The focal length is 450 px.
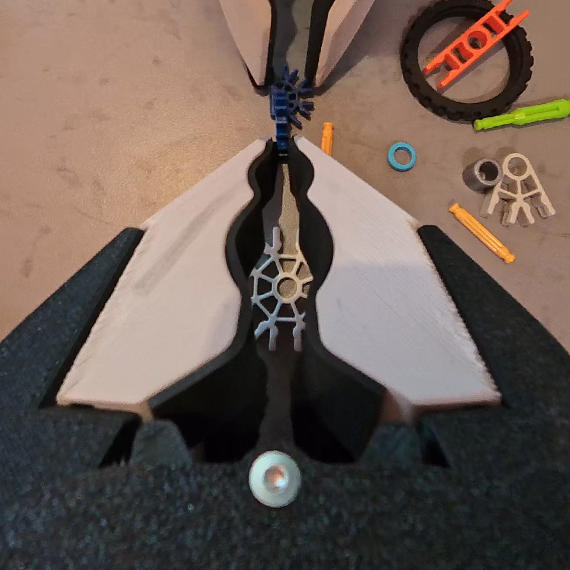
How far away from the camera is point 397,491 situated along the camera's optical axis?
0.184 ft

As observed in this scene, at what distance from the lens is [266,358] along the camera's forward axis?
150mm

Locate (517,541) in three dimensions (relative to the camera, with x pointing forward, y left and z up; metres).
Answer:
(0.053, -0.024, -0.025)

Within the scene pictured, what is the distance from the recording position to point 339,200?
102mm

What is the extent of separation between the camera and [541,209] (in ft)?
0.488

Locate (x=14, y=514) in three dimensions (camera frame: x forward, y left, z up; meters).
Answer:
(0.055, 0.029, -0.023)

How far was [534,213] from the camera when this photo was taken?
15.1 cm

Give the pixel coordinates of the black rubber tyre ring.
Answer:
(520, 73)

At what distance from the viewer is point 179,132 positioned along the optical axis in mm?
146

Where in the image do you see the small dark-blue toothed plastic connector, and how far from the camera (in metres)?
[290,103], 0.143 metres

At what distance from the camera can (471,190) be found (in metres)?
0.150

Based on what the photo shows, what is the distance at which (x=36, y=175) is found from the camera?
0.473ft
